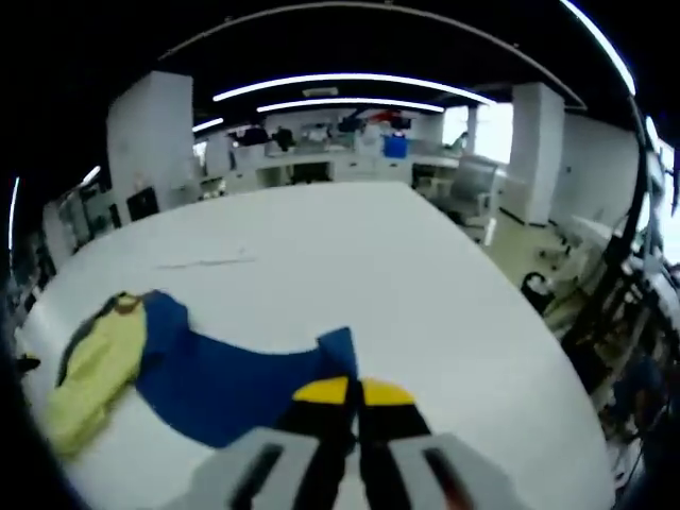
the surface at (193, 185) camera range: 239.7 centimetres
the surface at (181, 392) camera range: 16.4 centimetres
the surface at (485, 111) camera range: 375.1 centimetres
